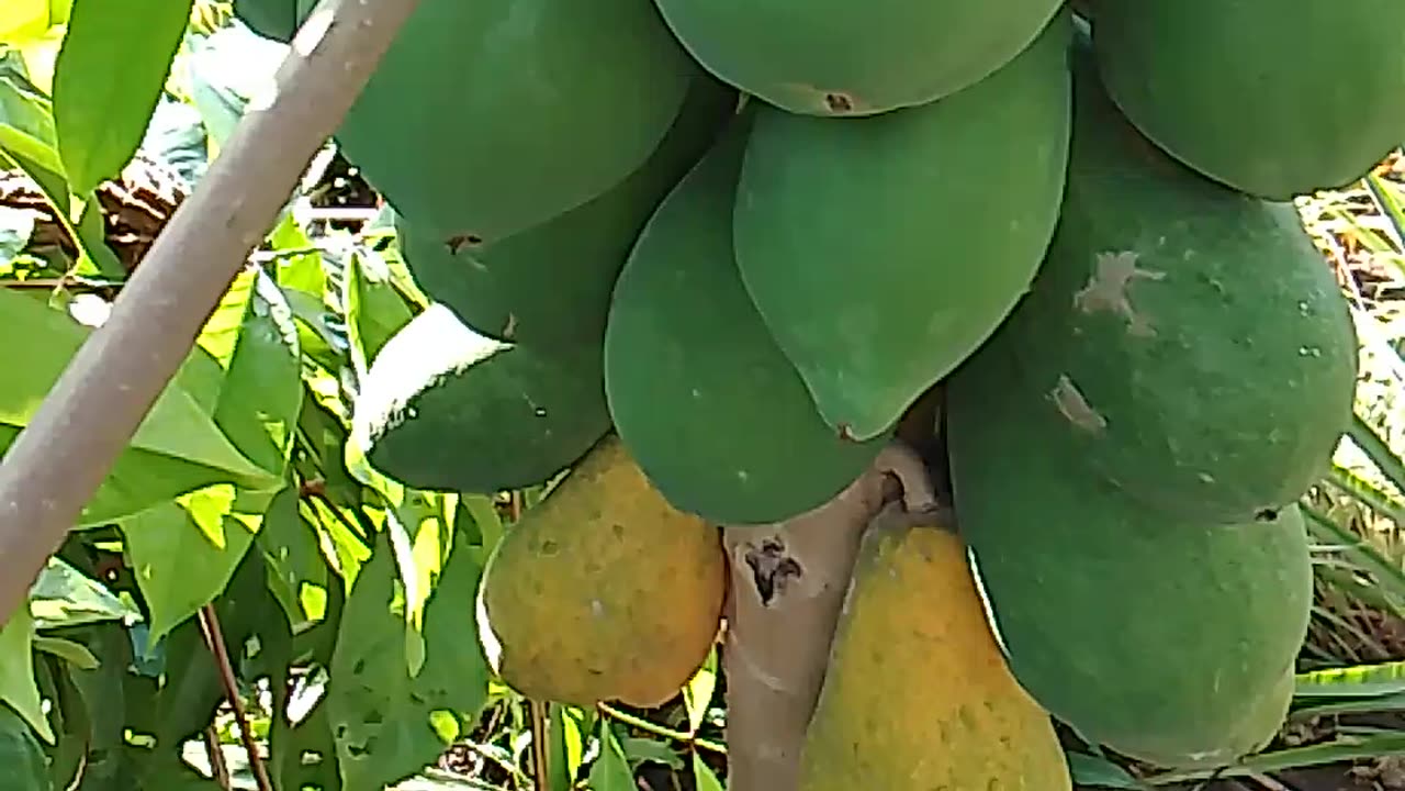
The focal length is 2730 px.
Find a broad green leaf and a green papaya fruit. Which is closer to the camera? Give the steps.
Broad green leaf: pixel (256, 369), depth: about 123.4 cm
Green papaya fruit: pixel (1180, 330), depth: about 91.4 cm
Comparison: 91.4 < 123.4
Answer: green papaya fruit
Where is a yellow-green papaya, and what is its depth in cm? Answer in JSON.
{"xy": [603, 589], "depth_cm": 108.5}
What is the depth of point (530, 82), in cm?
85.8
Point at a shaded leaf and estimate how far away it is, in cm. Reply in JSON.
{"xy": [190, 550], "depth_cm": 124.4}
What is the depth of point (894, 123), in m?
0.838
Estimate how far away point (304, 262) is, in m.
1.433
